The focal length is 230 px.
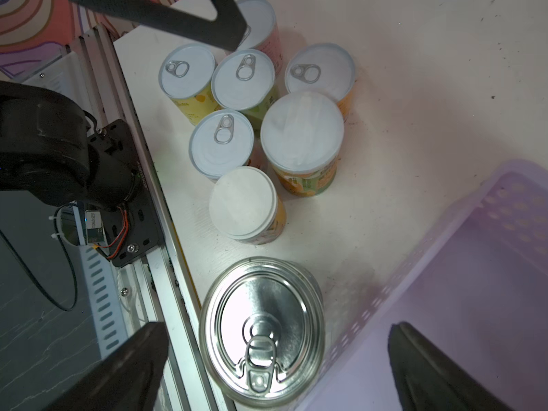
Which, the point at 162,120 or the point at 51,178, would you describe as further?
the point at 162,120

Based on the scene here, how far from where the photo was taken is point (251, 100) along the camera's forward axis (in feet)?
0.838

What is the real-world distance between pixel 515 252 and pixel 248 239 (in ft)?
0.879

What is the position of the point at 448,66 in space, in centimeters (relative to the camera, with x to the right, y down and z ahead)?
(22.0, -16.2, 28.1)

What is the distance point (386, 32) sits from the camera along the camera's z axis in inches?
12.20

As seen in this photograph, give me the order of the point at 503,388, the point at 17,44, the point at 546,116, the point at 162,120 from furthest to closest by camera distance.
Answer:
1. the point at 17,44
2. the point at 162,120
3. the point at 546,116
4. the point at 503,388

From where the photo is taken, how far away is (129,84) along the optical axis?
1.258 feet

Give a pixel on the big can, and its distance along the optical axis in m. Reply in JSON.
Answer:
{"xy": [262, 331], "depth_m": 0.164}

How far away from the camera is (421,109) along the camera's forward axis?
0.276m

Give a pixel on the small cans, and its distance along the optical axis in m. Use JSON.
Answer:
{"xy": [243, 80], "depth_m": 0.264}

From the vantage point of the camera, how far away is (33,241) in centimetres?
34.3

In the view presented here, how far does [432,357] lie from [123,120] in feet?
1.383

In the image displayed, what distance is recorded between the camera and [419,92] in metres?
0.281

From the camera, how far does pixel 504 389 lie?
203mm

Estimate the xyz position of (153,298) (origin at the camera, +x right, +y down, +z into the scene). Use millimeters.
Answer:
(-151, 109, 294)

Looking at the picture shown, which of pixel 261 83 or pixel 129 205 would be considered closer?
pixel 261 83

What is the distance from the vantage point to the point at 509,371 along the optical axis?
20.5 cm

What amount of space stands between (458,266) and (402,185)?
96 mm

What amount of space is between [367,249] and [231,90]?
0.227 meters
